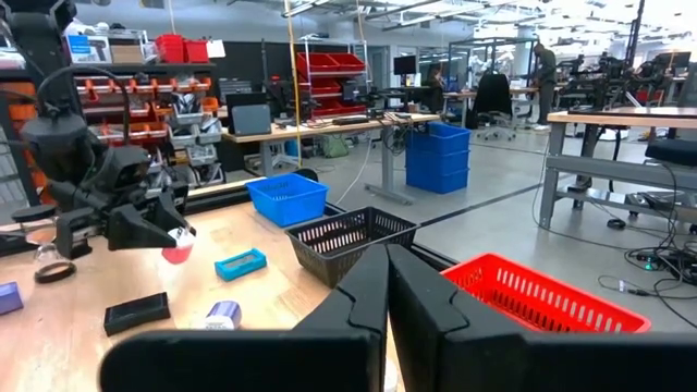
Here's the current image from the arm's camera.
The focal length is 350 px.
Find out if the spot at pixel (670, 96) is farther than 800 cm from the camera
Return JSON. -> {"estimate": false}
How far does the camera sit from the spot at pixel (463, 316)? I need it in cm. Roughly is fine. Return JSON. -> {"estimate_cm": 6}
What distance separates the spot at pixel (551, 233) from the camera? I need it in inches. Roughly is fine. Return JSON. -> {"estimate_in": 95}
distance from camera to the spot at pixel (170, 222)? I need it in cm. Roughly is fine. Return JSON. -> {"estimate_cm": 46}
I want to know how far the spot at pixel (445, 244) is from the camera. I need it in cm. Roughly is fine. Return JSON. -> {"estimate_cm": 233}
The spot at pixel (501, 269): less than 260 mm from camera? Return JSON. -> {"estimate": false}
